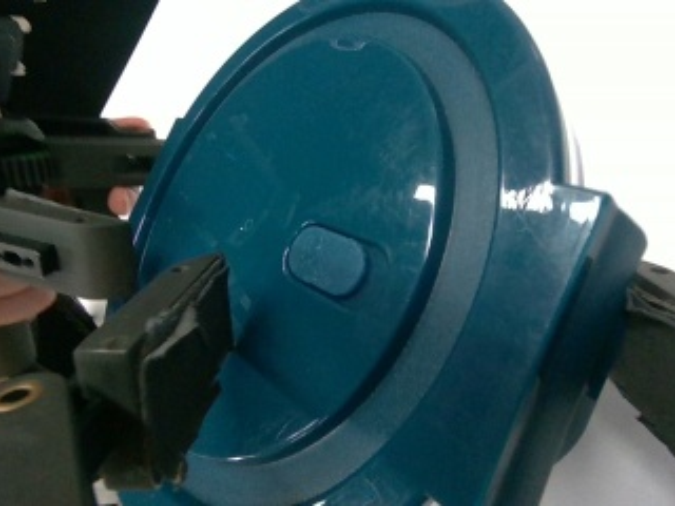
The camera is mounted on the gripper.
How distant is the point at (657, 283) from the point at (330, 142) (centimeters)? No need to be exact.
7 cm
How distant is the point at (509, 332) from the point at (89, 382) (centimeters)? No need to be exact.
6 cm
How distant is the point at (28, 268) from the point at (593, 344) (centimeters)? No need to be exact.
14 cm
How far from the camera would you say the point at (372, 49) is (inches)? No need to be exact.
4 in
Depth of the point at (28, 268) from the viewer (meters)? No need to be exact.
0.13 m
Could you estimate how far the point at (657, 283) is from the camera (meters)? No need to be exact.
0.07 m
